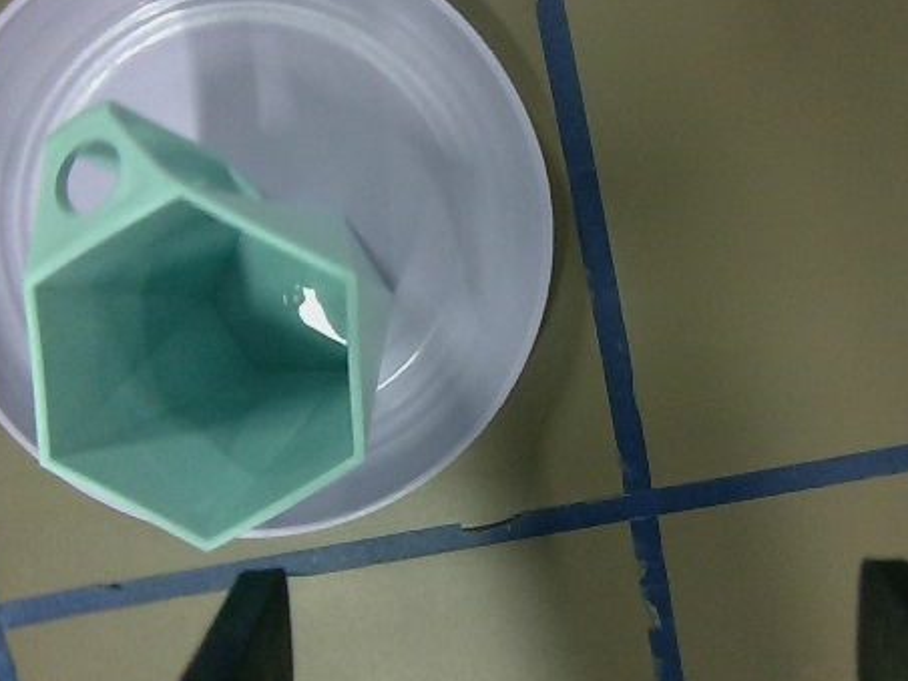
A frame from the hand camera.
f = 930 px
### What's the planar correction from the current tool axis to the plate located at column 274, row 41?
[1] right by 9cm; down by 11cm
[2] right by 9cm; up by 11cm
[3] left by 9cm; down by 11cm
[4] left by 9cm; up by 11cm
[4]

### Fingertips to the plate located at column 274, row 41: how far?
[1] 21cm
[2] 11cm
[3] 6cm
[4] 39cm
[1]

